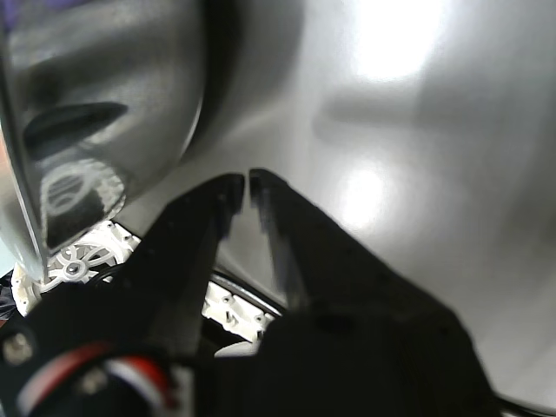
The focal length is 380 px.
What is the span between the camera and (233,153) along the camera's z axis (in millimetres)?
179

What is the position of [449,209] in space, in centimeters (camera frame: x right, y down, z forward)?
(6.7, 0.0, 12.7)

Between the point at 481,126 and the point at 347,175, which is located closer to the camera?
the point at 481,126

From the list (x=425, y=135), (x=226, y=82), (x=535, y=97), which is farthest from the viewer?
(x=226, y=82)

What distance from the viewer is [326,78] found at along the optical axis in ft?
0.429

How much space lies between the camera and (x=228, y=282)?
9.22 inches

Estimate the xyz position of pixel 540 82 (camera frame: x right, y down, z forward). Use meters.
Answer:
(0.083, -0.039, 0.081)

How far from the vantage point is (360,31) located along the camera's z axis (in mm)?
113

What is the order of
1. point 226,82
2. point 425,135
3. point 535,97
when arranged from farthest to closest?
point 226,82, point 425,135, point 535,97

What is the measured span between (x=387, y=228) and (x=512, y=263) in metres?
0.057

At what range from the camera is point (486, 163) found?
0.108 metres

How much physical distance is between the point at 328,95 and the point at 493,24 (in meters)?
0.070

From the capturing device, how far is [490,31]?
0.085m

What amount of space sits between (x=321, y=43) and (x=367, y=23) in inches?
0.81

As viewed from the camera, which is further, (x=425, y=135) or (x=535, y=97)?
(x=425, y=135)

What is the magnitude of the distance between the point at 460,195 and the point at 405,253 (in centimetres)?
3.8

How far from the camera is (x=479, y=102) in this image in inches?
3.92

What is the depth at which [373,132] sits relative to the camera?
0.131m

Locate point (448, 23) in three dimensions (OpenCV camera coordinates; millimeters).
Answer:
(56, -58, 92)

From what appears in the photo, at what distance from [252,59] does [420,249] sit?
0.104m

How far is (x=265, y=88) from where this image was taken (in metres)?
0.149

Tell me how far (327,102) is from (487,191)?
0.225ft
